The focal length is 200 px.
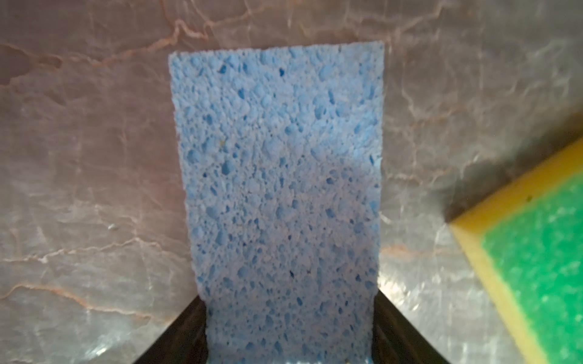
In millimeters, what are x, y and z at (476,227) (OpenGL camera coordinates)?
(73, -17, -80)

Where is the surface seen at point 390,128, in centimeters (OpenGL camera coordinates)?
(4.3, 2.1, -8.7)

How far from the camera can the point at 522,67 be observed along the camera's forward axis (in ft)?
0.270

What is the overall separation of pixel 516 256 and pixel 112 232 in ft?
0.548

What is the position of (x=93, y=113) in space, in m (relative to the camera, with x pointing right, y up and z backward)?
(-0.087, 0.028, -0.091)

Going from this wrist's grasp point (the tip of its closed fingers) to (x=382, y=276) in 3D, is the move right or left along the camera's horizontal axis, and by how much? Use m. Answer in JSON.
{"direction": "right", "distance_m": 0.043}

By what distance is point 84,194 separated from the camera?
0.096 meters

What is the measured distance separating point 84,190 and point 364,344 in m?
0.137

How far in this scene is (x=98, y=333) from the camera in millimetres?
105

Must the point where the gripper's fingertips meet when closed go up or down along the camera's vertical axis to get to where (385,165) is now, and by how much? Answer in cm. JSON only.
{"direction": "up", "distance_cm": 5.7}

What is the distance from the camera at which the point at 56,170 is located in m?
0.094

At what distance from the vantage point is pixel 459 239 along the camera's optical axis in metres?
0.088

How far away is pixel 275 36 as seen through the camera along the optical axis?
0.276ft

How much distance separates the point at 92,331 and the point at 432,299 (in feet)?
0.556

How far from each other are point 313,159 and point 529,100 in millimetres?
92

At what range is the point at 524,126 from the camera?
0.085 meters

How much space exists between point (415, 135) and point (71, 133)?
15.2 cm

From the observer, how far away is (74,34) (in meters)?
0.087

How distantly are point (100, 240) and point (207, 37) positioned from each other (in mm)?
101

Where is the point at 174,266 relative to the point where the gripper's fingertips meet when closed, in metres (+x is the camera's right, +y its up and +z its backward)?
(-0.055, 0.012, -0.003)

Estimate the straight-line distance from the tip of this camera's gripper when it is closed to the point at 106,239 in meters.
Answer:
0.091

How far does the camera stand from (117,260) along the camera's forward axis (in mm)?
99
